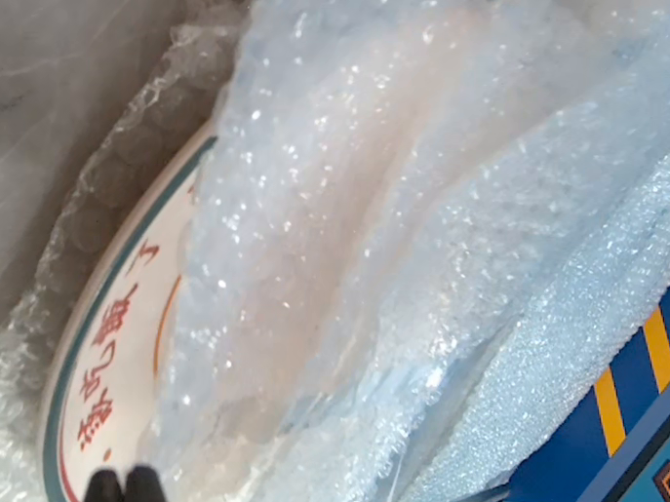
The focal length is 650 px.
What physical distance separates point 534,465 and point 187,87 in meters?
0.84

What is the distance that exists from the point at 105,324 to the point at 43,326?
0.046 ft

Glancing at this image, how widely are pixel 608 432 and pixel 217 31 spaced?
825 mm

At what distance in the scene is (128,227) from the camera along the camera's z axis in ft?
0.43

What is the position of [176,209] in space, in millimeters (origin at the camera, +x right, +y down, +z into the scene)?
(-35, -8, 144)

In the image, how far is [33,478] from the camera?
0.17m

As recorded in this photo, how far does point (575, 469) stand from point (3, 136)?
0.86m

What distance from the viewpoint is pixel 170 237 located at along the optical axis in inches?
5.82

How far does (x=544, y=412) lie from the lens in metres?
0.70

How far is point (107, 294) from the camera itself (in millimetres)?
134

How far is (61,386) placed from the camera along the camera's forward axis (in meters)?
0.13

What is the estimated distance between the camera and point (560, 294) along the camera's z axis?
0.48 metres

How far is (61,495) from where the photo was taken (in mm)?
158

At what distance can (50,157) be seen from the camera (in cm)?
12.0

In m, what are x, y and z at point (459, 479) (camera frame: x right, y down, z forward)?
(0.084, 0.160, 0.597)

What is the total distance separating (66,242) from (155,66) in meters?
0.04

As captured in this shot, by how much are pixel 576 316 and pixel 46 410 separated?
47.6 cm

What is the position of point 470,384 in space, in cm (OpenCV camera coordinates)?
(7.5, 7.4, 47.5)
